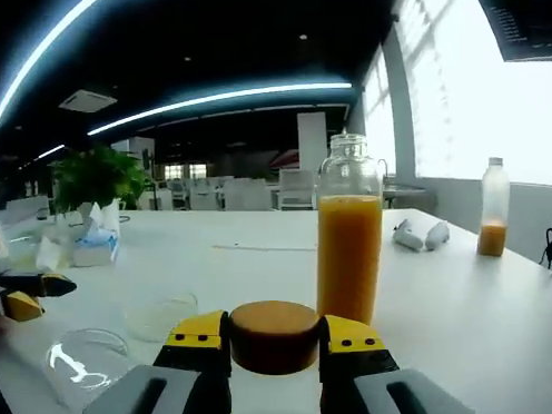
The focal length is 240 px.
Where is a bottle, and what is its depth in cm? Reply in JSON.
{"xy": [350, 193], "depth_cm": 21.1}
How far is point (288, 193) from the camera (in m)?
3.207
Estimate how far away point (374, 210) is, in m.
0.207
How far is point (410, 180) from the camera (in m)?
2.183
